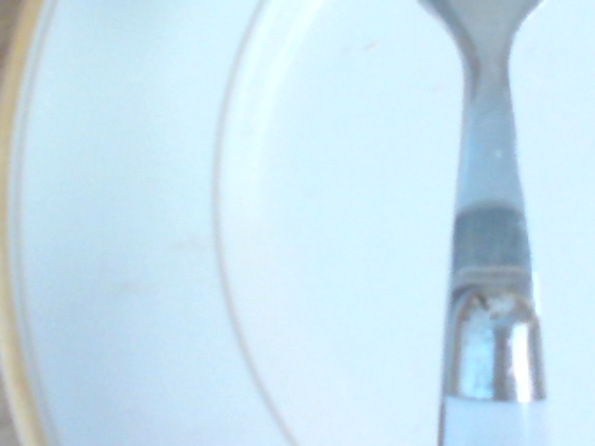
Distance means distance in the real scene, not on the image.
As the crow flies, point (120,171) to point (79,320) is 30 millimetres.
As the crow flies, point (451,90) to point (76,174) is 80 millimetres.
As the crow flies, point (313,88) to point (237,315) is 50 millimetres.
